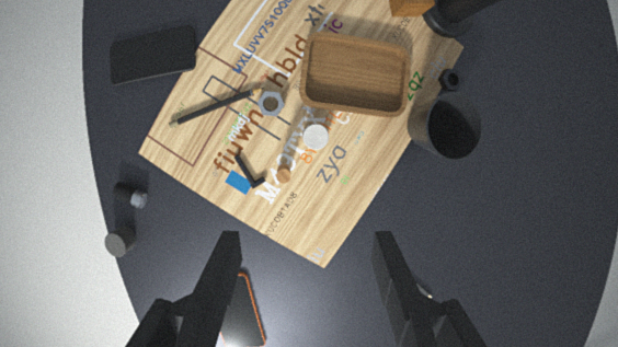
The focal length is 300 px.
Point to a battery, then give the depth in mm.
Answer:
(129,195), 389 mm

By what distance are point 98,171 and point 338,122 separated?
386mm

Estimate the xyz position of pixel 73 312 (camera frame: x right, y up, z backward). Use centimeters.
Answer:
(-130.8, -79.2, -120.5)

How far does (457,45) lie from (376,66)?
149 mm

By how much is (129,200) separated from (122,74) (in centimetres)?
18.9

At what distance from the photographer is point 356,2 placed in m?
0.392

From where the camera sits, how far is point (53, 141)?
1063mm

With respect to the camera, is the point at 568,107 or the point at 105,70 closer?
the point at 105,70

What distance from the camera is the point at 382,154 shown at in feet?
1.413

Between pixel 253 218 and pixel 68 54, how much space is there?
132.7 cm

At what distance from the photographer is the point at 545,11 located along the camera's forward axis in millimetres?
411

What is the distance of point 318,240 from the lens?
44.4 cm

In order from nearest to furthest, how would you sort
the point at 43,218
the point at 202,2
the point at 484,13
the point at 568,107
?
the point at 202,2
the point at 484,13
the point at 568,107
the point at 43,218

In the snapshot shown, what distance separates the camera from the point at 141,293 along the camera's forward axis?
1.448 ft

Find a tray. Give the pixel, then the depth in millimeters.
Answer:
(354, 74), 407 millimeters

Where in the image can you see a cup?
(447,126)

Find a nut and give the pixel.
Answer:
(264, 97)

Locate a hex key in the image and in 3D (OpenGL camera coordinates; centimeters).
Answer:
[248,173], at (-8.4, 0.0, -41.3)

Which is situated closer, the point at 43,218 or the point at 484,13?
the point at 484,13

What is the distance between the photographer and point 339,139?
0.423 m

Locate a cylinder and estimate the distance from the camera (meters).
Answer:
(315,136), 0.393 meters

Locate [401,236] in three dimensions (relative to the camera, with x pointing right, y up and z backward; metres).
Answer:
(0.146, -0.101, -0.455)

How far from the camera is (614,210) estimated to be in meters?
0.503
